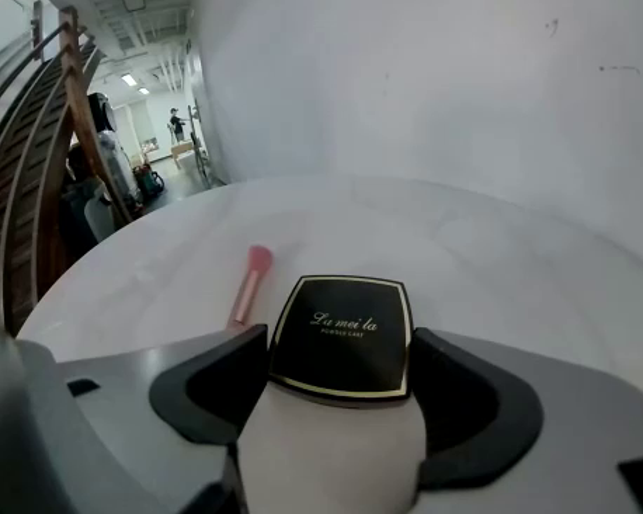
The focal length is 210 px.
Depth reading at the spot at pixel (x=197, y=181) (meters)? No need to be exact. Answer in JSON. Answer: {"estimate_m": 3.1}
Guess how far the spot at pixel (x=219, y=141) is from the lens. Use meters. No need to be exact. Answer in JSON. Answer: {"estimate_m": 1.8}
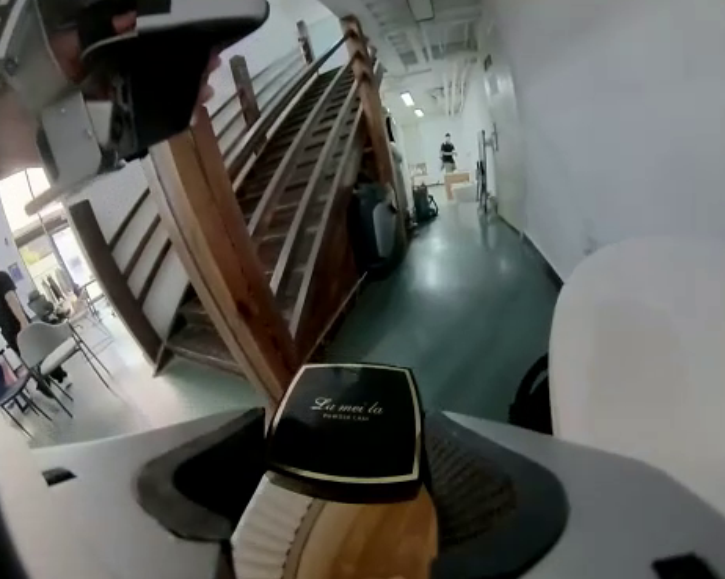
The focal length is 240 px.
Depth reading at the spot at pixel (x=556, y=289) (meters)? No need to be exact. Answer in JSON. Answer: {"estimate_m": 1.4}
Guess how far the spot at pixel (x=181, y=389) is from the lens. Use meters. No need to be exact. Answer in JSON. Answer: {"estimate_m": 1.2}
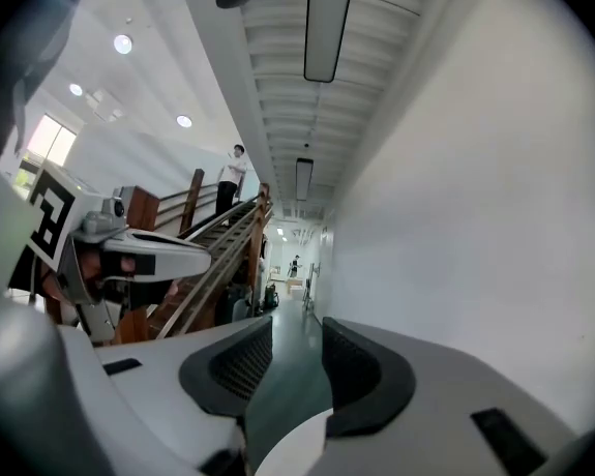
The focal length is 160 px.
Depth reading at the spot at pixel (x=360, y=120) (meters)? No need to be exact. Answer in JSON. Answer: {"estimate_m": 1.4}
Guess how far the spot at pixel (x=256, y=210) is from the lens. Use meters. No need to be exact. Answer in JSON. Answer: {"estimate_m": 2.5}
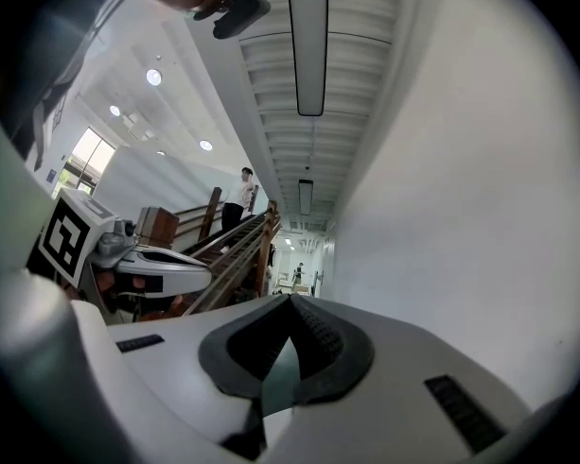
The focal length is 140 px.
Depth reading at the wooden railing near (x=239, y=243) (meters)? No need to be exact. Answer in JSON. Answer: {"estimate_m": 1.6}
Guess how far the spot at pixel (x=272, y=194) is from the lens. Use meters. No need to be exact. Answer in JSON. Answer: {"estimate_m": 2.5}
